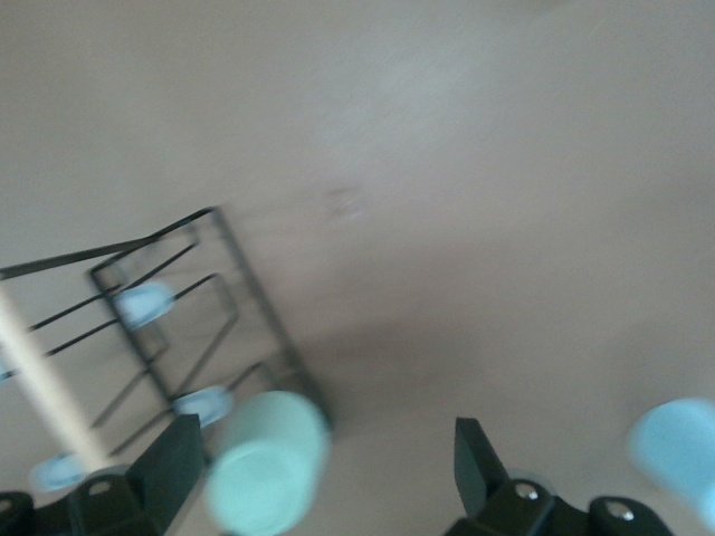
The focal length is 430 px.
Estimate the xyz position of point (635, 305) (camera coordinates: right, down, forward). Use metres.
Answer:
(0.234, 0.030, 0.365)

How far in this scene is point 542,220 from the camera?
1.169 feet

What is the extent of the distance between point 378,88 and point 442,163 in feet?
0.260

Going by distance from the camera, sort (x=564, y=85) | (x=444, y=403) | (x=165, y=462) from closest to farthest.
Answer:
(x=165, y=462)
(x=564, y=85)
(x=444, y=403)

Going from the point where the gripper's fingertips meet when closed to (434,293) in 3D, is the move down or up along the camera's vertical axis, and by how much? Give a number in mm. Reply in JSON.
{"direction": "up", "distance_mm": 40}

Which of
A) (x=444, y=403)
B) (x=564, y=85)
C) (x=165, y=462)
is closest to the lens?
(x=165, y=462)

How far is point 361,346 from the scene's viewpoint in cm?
38.8

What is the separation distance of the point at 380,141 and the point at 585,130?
16.3 centimetres

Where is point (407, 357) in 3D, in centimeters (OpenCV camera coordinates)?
(4.2, 7.9, 38.7)

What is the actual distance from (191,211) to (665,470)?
1.501ft

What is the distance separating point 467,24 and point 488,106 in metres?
0.064

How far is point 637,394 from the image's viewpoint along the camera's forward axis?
1.249ft

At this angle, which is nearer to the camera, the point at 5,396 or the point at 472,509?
the point at 472,509

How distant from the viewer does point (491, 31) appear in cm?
33.1

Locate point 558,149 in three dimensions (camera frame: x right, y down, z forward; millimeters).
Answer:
(158, -97, 345)

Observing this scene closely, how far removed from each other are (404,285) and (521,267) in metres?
0.099

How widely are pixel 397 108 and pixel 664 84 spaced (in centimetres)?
20.6

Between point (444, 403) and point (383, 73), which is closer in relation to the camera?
point (383, 73)

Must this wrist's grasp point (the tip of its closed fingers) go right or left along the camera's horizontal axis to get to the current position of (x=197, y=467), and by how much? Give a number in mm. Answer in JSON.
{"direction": "left", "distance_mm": 46}

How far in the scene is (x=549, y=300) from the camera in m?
0.369

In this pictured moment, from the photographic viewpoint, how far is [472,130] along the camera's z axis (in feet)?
1.135

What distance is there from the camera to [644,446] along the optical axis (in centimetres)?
38.4

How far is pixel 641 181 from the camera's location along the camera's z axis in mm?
345

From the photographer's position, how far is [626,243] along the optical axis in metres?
0.355

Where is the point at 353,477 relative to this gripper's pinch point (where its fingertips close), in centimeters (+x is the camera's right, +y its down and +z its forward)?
(0.4, 14.0, 25.0)

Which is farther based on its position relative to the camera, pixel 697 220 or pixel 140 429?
pixel 140 429

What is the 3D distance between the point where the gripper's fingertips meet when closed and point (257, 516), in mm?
123
